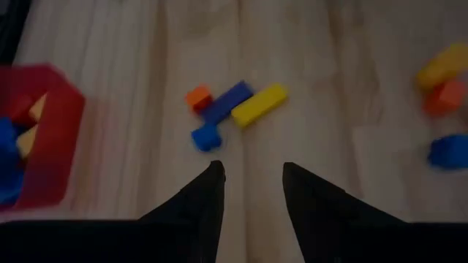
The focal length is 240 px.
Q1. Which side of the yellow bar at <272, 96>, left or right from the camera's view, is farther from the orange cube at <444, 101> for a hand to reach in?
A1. Left.

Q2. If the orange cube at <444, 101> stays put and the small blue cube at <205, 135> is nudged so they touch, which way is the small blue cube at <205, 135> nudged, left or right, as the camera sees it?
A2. Right.

